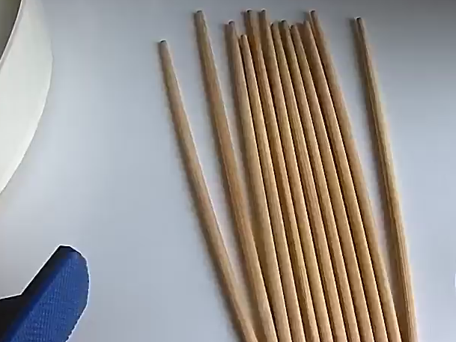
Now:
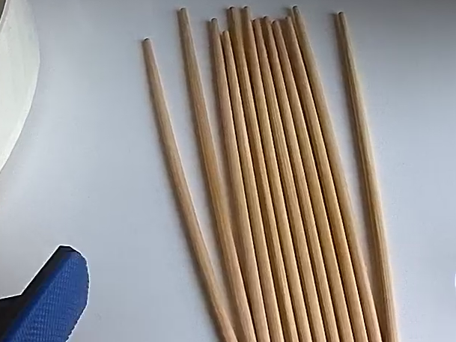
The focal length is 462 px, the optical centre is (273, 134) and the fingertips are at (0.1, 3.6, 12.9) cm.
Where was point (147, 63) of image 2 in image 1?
[163, 65]
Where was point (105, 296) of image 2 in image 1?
[120, 301]
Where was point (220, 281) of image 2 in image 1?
[242, 287]
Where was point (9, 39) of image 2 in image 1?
[24, 38]
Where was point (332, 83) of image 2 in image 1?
[352, 88]
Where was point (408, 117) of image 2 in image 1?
[426, 122]
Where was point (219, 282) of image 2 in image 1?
[241, 288]
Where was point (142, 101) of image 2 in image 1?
[159, 104]
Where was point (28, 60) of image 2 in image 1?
[40, 60]
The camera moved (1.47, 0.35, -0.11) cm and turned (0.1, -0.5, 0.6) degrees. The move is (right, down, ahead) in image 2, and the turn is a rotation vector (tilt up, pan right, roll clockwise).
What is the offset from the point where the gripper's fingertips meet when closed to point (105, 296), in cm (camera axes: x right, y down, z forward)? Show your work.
Match in image 1: (120, 301)
Lens distortion: too large to triangulate
Estimated depth: about 24.0 cm
Right of the camera: about -9.6 cm
Down from the camera: about 9.3 cm
Offset = (right, down, depth) - fingertips = (-9.6, 9.3, 24.0) - (0.1, 3.6, 12.9) = (-9.7, 5.7, 11.1) cm
Would the fingertips close on that exact spot? no
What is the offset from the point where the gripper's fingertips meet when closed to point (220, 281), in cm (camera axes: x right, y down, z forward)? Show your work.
Match in image 1: (242, 287)
Lens distortion: small
With the camera's turn undone = (242, 287) rotated by (-0.1, 0.5, -0.6) degrees = (248, 288)
Parallax in x = 248 - 220 = 28 px
Pixels from centre = 248 - 273 = -25 px
Depth = (focal length * move right - pixels from centre * move ahead) / parallax = (462 * 1.47 - (-25) * (-0.11)) / 28 = (679.14 - 2.75) / 28 = 676.39 / 28 = 24.2 cm
Right of the camera: about -2.9 cm
Down from the camera: about 8.0 cm
Offset = (right, down, depth) - fingertips = (-2.9, 8.0, 24.2) - (0.1, 3.6, 12.9) = (-3.0, 4.4, 11.3) cm
Would the fingertips close on that exact spot? no
